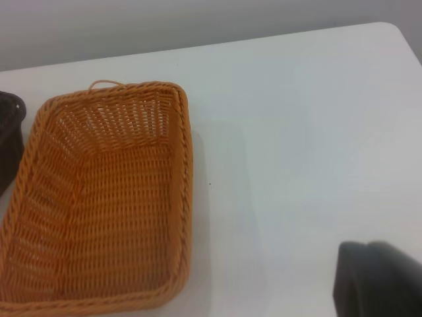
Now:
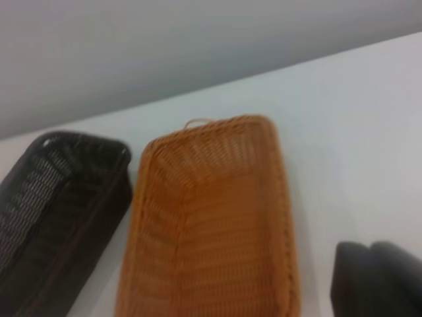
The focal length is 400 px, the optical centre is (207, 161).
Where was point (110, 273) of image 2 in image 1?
out of view
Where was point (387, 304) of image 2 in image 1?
on the gripper
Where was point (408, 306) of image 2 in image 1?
on the gripper
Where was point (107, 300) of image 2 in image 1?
out of view
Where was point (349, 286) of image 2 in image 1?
on the gripper
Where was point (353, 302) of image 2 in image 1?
on the gripper
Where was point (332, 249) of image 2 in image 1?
[229, 222]
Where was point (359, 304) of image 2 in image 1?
on the gripper
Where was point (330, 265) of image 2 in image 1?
[225, 237]
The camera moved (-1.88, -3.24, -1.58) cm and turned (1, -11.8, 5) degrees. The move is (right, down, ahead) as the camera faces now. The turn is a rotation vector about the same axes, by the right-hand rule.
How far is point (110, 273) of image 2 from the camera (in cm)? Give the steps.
In image 1: out of view, so can't triangulate
Estimated depth ≈ 59.9 cm
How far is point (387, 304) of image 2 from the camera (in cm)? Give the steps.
In image 1: it moves with the camera, so can't triangulate
Estimated depth ≈ 8.9 cm
